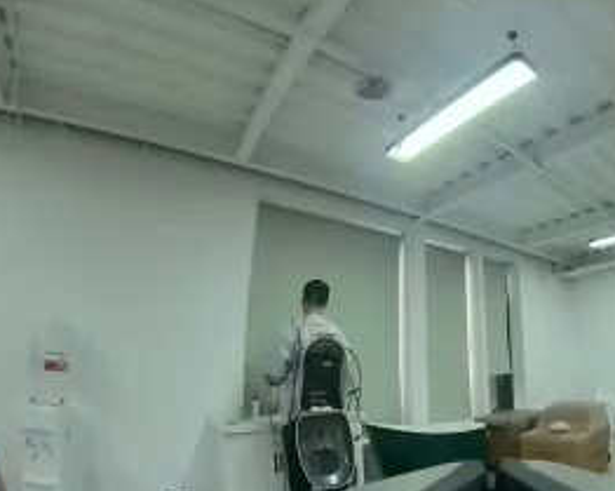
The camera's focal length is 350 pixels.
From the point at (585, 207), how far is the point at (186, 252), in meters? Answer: about 3.862 meters
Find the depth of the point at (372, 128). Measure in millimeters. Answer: about 2647 millimeters
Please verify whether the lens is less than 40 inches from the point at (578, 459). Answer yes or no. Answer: no
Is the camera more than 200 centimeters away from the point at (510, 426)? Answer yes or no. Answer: yes
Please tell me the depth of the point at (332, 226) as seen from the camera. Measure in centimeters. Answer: about 340.2 centimeters
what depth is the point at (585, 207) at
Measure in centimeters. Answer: about 300.1 centimeters
